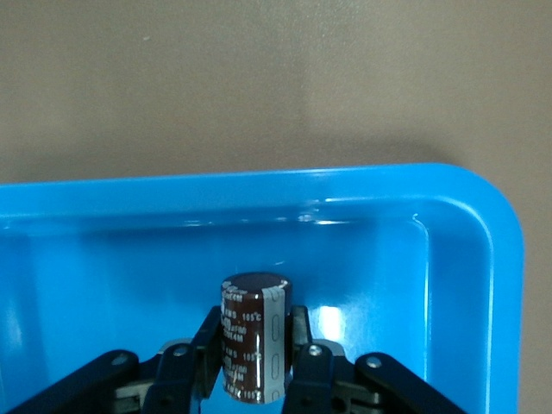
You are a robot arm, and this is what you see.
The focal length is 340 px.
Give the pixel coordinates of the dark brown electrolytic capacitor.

column 251, row 337

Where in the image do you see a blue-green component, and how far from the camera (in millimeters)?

Not in frame

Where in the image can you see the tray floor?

column 372, row 258

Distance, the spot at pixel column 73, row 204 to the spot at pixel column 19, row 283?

73 mm

